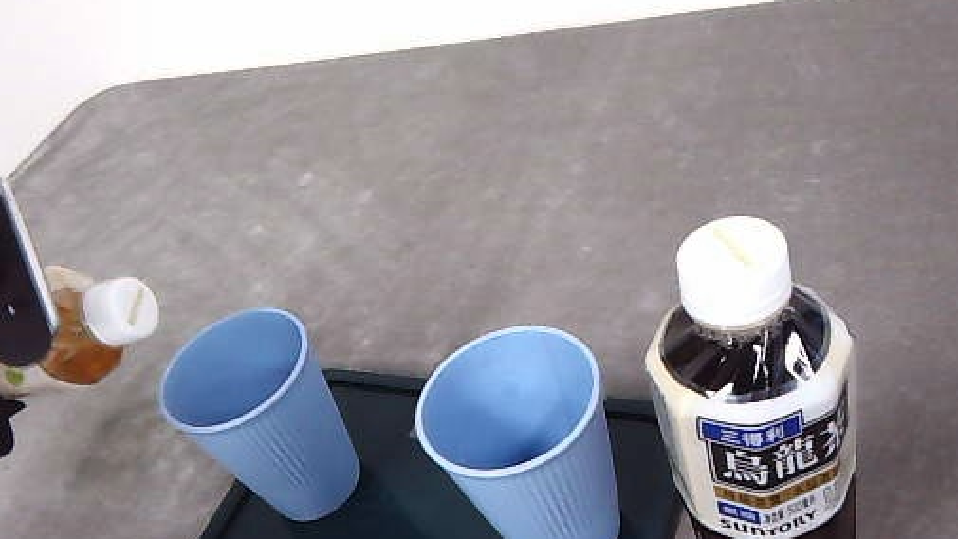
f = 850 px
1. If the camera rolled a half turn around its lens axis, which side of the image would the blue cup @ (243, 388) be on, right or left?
right
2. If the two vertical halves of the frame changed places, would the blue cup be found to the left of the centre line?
no
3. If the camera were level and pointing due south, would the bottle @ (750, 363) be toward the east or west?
west
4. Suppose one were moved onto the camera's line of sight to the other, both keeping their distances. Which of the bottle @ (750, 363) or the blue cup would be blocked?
the blue cup
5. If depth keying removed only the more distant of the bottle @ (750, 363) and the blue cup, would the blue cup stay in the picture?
no
